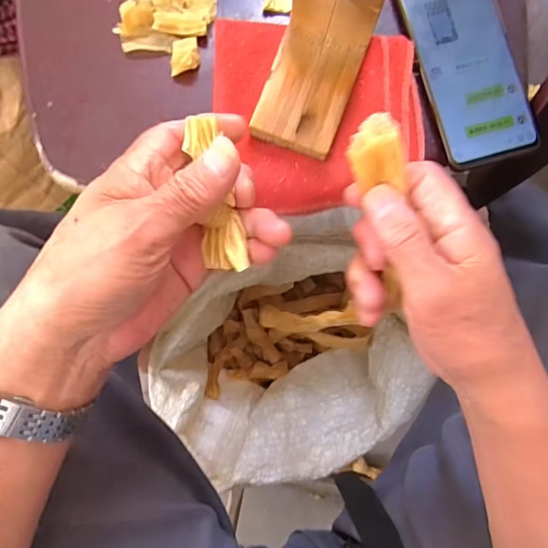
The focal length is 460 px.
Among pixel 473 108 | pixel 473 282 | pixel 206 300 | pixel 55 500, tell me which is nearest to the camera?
pixel 473 282

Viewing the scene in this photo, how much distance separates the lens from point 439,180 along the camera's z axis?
23.4cm

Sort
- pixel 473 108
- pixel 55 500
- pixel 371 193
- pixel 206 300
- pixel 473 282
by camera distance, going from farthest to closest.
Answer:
pixel 206 300 → pixel 473 108 → pixel 55 500 → pixel 371 193 → pixel 473 282

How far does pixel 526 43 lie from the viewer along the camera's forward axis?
38.2cm

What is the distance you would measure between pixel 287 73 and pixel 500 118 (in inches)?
6.66

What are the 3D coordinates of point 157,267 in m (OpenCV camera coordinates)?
(-0.054, -0.002, 0.219)

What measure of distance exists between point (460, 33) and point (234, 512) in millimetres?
653

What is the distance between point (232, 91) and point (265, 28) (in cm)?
5.8

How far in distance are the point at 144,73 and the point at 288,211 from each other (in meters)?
0.150

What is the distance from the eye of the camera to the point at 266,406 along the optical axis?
0.559m

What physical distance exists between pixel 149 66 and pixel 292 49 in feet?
0.358

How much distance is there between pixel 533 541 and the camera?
9.29 inches

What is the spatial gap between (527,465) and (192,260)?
211mm

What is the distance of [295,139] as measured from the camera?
33.4 cm

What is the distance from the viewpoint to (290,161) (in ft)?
1.144

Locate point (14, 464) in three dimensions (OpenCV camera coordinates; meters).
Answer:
(-0.123, 0.092, 0.224)

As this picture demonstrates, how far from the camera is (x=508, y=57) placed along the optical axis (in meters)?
0.357

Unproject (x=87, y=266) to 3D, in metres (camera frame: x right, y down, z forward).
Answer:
(-0.080, -0.003, 0.205)

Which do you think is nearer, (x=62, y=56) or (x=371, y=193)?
(x=371, y=193)

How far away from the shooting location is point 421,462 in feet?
1.291

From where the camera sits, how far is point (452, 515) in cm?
33.9

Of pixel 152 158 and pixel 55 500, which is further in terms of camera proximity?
pixel 55 500

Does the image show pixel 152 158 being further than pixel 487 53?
No
